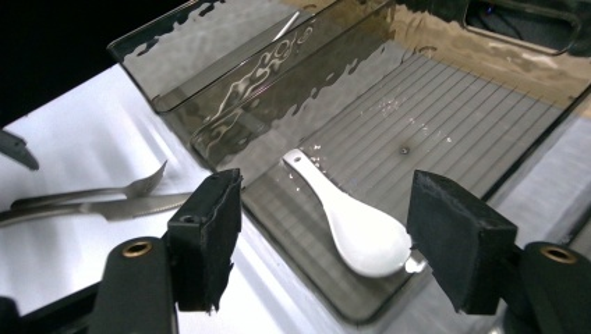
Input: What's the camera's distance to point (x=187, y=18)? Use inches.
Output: 13.5
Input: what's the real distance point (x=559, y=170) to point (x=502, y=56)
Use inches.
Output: 4.4
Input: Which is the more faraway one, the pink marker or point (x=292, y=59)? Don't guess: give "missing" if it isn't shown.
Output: missing
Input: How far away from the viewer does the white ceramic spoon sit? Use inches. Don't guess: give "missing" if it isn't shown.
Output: 7.9
